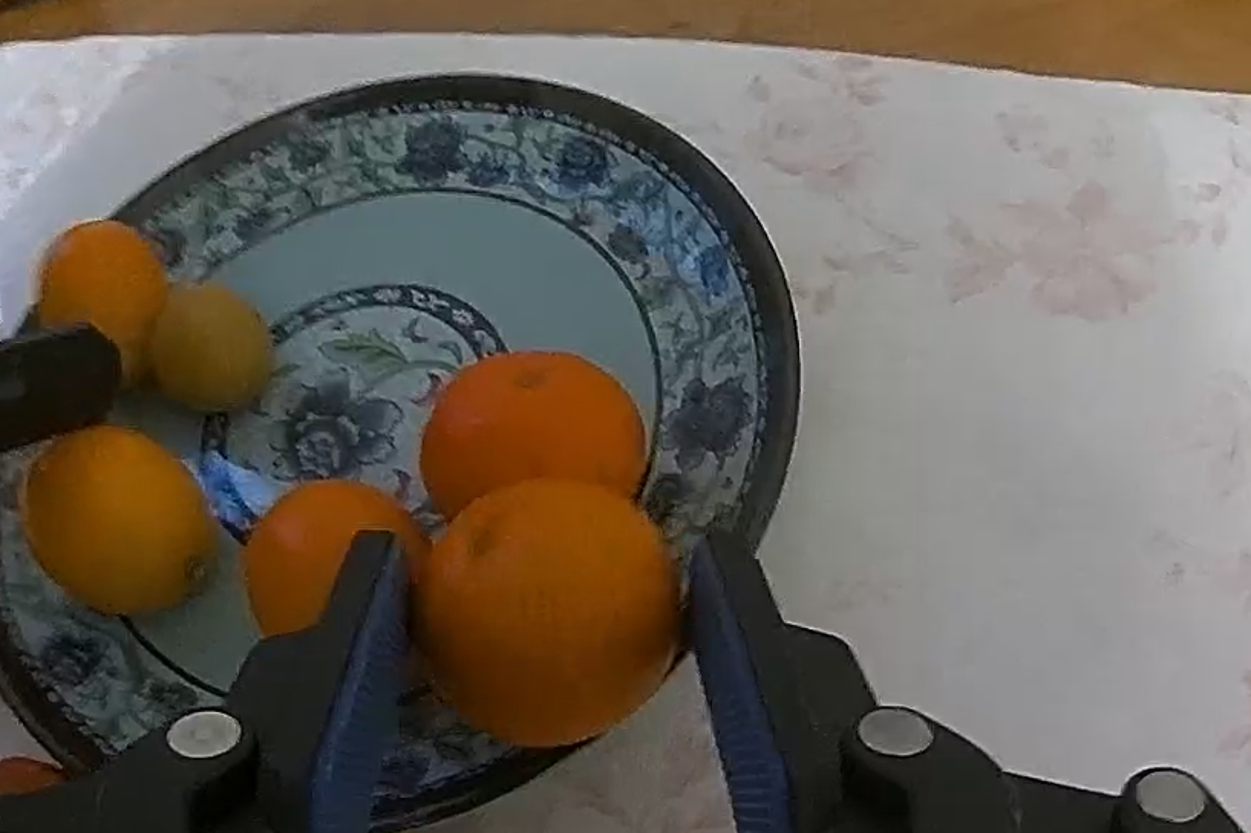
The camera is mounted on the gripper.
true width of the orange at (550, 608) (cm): 3.2
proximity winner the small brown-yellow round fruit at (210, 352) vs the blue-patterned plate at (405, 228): small brown-yellow round fruit
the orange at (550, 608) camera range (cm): 10.5
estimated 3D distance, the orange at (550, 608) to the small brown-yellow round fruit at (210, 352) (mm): 105
